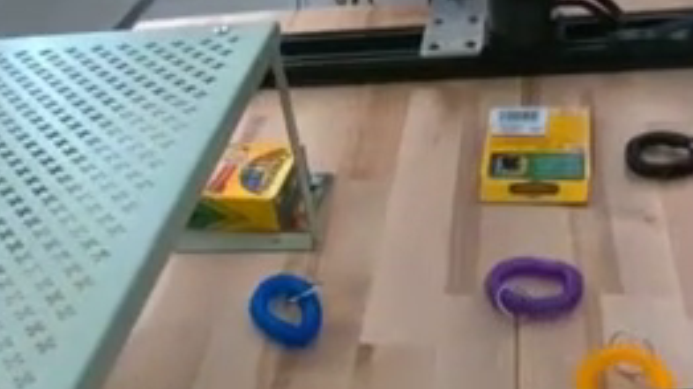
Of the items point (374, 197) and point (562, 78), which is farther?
point (562, 78)

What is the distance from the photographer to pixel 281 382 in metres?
0.462

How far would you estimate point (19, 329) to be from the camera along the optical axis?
11.01 inches

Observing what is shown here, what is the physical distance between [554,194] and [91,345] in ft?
1.248

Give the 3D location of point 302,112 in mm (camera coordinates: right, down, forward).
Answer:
(-38, -67, 733)

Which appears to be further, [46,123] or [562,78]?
[562,78]

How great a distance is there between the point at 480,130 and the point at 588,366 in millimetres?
271

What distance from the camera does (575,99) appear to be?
2.261 ft

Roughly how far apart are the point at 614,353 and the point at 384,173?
0.801 feet

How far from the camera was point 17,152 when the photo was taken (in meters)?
0.393

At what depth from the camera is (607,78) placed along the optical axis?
71.1 cm

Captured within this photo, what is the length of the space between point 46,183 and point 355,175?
0.993ft

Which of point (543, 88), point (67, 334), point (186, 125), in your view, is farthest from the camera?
point (543, 88)

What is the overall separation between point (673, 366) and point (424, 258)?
6.52 inches

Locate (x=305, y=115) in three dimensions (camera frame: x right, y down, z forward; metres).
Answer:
(-0.035, -0.065, 0.729)

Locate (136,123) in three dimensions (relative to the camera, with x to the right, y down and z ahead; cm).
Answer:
(-9.9, -3.3, 40.4)

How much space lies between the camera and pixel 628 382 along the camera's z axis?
0.428 m

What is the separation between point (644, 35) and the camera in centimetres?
71.0

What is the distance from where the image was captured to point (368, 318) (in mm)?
500

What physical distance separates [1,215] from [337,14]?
0.574 metres

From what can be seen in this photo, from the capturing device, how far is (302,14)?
2.923 ft

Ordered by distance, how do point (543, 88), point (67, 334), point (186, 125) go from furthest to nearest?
point (543, 88)
point (186, 125)
point (67, 334)
